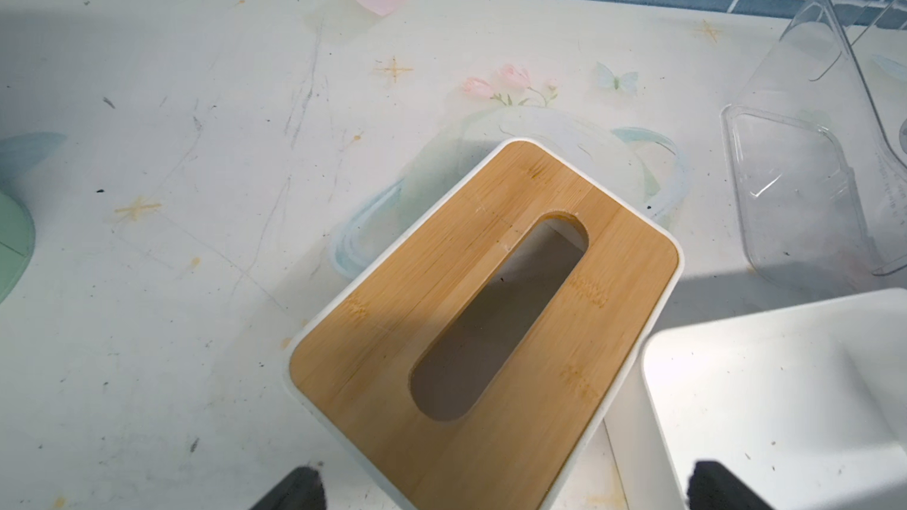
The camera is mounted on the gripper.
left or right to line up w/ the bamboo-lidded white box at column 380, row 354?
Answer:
Easy: left.
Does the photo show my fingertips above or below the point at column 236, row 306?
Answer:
In the photo, the fingertips are below the point at column 236, row 306.
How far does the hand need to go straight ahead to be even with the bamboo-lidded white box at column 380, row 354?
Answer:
The bamboo-lidded white box at column 380, row 354: 0.068 metres.
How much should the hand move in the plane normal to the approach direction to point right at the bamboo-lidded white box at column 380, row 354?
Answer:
The gripper should go 0.053 metres left and 0.026 metres down.
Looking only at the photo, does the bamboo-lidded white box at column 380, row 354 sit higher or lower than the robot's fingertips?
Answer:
The bamboo-lidded white box at column 380, row 354 is higher in the photo.
